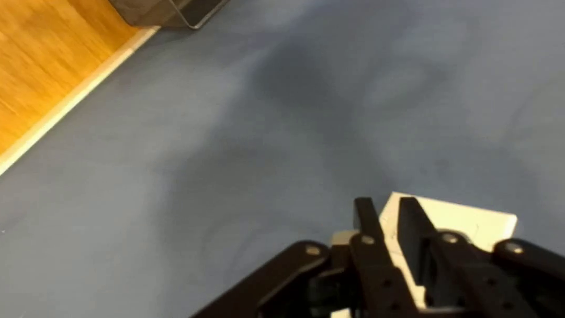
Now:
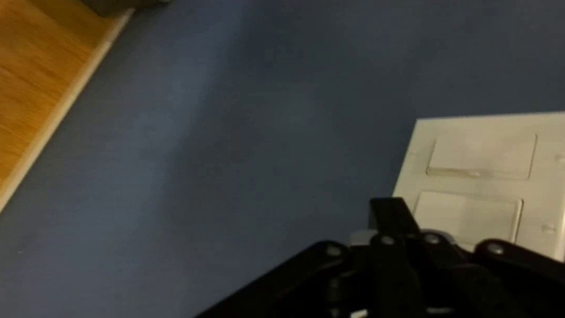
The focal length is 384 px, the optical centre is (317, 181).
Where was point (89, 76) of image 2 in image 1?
[104, 76]
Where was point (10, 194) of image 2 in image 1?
[0, 172]
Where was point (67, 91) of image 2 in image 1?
[79, 85]
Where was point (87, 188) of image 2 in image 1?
[84, 184]
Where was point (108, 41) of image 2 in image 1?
[130, 48]
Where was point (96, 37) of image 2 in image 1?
[119, 42]
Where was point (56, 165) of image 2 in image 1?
[56, 155]
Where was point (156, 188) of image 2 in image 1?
[155, 201]
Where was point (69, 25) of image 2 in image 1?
[96, 27]
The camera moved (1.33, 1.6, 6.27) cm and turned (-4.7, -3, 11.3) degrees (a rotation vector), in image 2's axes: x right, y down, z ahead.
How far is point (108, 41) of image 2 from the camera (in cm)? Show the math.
Match in image 1: (130, 48)
Lens distortion: small
Corrected for the turn = (130, 48) rotated by (4.7, 3, -11.3) degrees = (124, 54)
Disparity in x = 124 - 108 = 16 px
Pixels from centre = 124 - 317 = -193 px
Depth = (focal length * move right - pixels from centre * move ahead) / disparity = (384 * 1.33 - (-193) * 6.27) / 16 = (510.72 - (-1210.11)) / 16 = 1720.83 / 16 = 107.6 cm
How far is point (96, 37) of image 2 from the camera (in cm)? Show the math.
Match in image 1: (119, 42)
Lens distortion: small
Corrected for the turn = (119, 42) rotated by (4.7, 3, -11.3) degrees = (112, 50)
Disparity in x = 112 - 96 = 16 px
Pixels from centre = 112 - 317 = -205 px
Depth = (focal length * move right - pixels from centre * move ahead) / disparity = (384 * 1.33 - (-205) * 6.27) / 16 = (510.72 - (-1285.35)) / 16 = 1796.07 / 16 = 112.3 cm
